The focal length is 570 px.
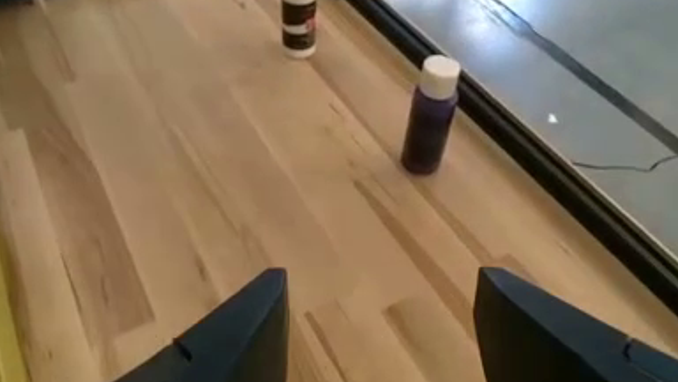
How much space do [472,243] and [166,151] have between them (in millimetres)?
261

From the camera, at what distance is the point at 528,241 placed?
43.8 centimetres

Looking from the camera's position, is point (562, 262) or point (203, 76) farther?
point (203, 76)

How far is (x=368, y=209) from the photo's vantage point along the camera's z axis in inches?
17.70

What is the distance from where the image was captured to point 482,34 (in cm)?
219.0

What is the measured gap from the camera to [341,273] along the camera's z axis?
40.9cm

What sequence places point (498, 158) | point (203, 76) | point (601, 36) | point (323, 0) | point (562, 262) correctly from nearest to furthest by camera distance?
point (562, 262) < point (498, 158) < point (203, 76) < point (323, 0) < point (601, 36)

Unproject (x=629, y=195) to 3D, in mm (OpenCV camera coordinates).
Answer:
(847, 13, 1661)

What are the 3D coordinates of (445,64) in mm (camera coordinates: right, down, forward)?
(78, -93, 419)

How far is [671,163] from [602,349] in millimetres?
1969

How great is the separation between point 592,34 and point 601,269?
2.098 m

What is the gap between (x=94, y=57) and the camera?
1.838 ft

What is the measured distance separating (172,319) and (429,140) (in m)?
0.233

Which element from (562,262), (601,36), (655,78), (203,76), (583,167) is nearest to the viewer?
(562,262)

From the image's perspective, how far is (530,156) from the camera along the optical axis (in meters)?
0.485

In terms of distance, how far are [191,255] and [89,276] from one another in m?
0.070

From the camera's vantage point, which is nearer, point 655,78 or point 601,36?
point 655,78

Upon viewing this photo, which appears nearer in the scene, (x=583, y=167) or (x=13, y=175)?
(x=13, y=175)

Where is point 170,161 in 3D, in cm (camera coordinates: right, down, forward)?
(-14.0, -2.4, 47.2)

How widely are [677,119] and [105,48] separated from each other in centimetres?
192.3

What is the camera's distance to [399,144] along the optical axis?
502 millimetres

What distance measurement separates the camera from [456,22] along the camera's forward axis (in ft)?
7.348

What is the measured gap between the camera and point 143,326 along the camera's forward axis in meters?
0.372
